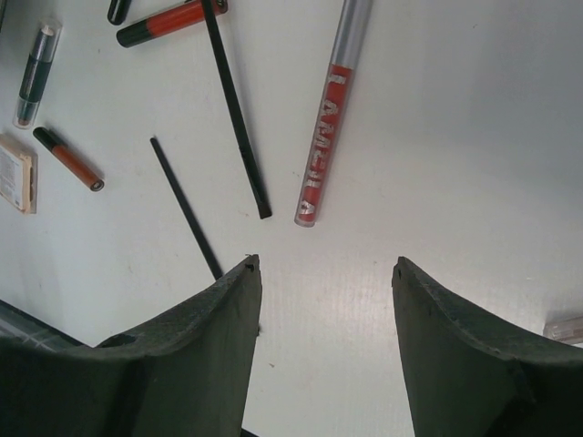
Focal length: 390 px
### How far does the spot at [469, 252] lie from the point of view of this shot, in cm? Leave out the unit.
19.1

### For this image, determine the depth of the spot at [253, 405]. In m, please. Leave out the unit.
0.310

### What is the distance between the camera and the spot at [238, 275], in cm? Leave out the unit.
12.3

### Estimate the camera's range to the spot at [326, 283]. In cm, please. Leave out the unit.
24.8

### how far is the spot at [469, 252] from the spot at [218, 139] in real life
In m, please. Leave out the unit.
0.182

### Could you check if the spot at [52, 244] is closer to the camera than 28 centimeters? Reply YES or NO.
NO

